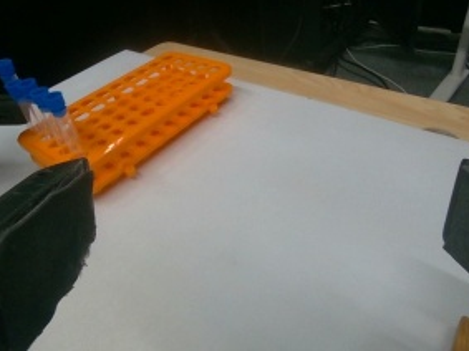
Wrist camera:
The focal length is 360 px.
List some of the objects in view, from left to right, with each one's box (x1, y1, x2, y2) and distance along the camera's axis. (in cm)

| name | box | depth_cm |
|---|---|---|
| orange test tube rack | [18, 51, 232, 194] | 38.9 |
| clear tube with blue cap | [45, 91, 83, 156] | 33.3 |

